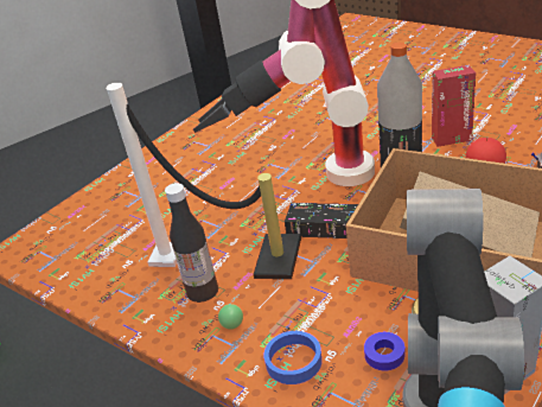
distant one of the spot at pixel (x=493, y=334), the bottle near (x=190, y=248): The bottle near (x=190, y=248).
measured distance the spot at pixel (x=129, y=153) to the spot at pixel (x=37, y=357): 5.0 ft.
farther of the spot at pixel (x=37, y=357) and the spot at pixel (x=349, y=126): The spot at pixel (x=37, y=357).
additional distance the spot at pixel (x=464, y=128) beyond the spot at pixel (x=234, y=313): 1.3 ft.
depth at the spot at pixel (x=164, y=256): 4.3 ft.
distance the spot at pixel (x=493, y=334) to the bottle near (x=190, y=248): 1.9 ft.
the spot at pixel (x=129, y=153) z-depth: 3.8 ft.
